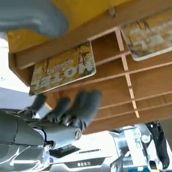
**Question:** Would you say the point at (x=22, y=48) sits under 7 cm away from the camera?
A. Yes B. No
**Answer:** B

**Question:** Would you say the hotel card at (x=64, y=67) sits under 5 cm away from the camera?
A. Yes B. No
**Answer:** B

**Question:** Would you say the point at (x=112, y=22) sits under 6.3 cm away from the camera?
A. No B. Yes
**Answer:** A

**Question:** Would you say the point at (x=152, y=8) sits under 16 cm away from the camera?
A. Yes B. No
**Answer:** A

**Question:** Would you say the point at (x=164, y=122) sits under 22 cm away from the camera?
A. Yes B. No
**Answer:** B

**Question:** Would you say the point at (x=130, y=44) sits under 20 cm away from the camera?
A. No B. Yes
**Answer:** B

